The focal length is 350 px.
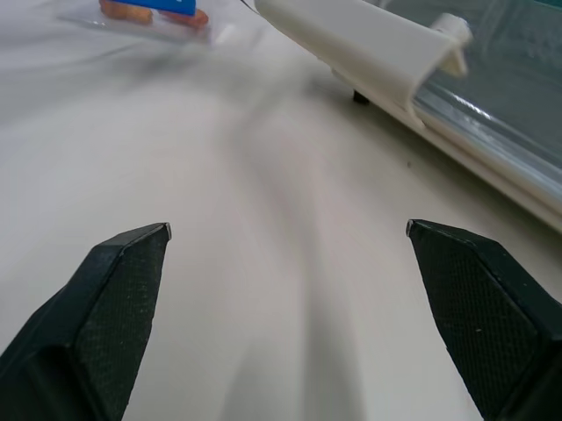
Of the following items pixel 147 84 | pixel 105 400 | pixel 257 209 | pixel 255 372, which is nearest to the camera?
pixel 105 400

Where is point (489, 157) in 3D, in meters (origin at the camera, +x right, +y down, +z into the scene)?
(0.129, -0.032, 0.207)

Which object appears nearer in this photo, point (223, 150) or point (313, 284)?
point (313, 284)

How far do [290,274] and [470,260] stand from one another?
110mm

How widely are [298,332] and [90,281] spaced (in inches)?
4.15

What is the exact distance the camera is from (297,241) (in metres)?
0.19

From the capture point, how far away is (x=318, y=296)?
0.17m

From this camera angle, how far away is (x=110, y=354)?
0.06 meters

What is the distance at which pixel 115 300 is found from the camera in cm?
6.7

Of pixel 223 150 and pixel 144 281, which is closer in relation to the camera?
pixel 144 281

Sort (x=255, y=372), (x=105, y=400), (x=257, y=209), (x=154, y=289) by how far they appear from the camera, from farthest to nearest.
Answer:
(x=257, y=209)
(x=255, y=372)
(x=154, y=289)
(x=105, y=400)

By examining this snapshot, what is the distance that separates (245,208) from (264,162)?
5.1 centimetres

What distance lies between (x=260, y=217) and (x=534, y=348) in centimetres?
15.8

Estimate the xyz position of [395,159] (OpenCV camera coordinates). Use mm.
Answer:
(95, -41, 275)

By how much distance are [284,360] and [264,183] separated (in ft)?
0.39

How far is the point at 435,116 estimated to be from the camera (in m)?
0.24

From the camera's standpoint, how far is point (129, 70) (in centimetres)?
31.6

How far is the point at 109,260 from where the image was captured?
7.0 cm

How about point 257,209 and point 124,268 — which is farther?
point 257,209

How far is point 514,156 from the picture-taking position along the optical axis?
0.692 ft

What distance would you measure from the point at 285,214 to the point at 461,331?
0.14 m

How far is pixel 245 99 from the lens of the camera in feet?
1.02

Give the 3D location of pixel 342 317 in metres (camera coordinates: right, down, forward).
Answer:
(0.030, 0.049, 0.159)
